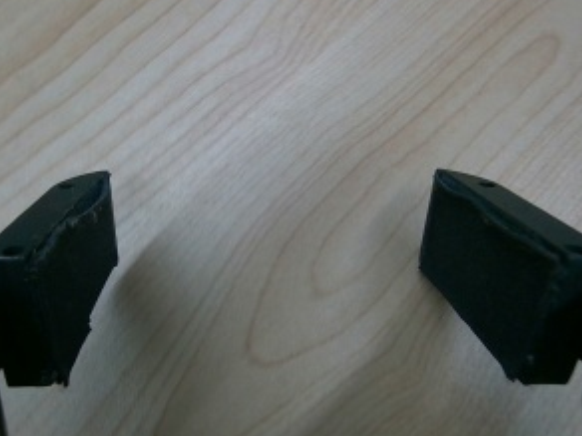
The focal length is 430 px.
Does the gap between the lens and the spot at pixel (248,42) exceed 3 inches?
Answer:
Yes
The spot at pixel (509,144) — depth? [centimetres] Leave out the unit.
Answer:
12.0
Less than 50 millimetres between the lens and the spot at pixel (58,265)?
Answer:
No
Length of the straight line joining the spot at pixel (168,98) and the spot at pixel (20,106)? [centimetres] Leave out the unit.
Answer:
4.5
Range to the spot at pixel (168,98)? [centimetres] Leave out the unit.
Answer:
12.2
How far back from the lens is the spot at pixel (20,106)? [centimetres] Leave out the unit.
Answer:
11.9
